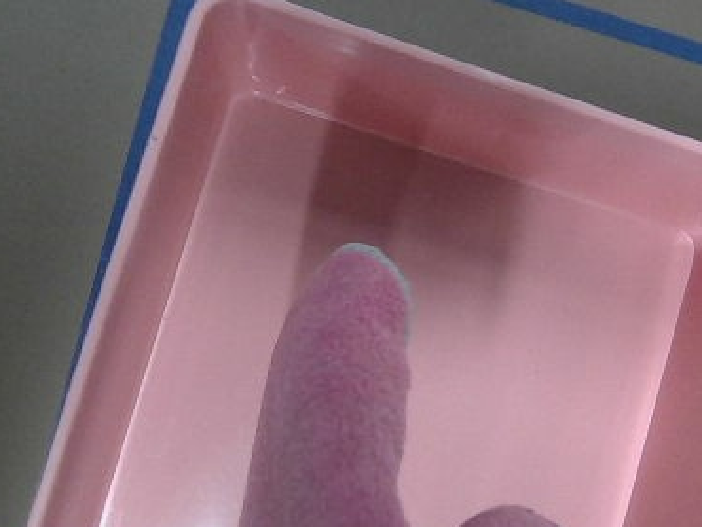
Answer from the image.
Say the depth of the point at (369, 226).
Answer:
~38.2 cm
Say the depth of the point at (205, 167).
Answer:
~37.1 cm
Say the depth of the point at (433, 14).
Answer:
~39.1 cm
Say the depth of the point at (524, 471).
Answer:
~38.9 cm
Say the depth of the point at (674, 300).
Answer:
~39.9 cm
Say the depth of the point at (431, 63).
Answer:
~28.6 cm
